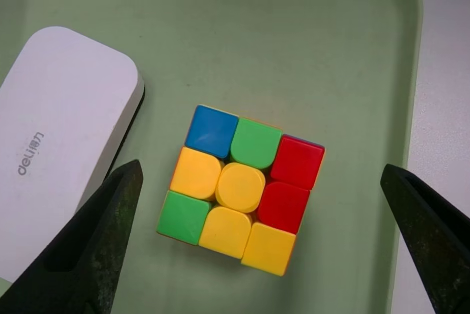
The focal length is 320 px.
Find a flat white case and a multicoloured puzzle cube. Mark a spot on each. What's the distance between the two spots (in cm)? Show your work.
Flat white case: at (39, 150), depth ~ 15.6 cm
Multicoloured puzzle cube: at (241, 188), depth ~ 12.9 cm
Difference across the image ~ 10.0 cm
Depth difference = 15.6 - 12.9 = 2.7 cm
Total distance = sqrt(difference across the image**2 + depth difference**2) = sqrt(10.0**2 + 2.7**2) = 10.4 cm
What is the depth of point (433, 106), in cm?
18.5
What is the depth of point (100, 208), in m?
0.094
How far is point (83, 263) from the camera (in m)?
0.075
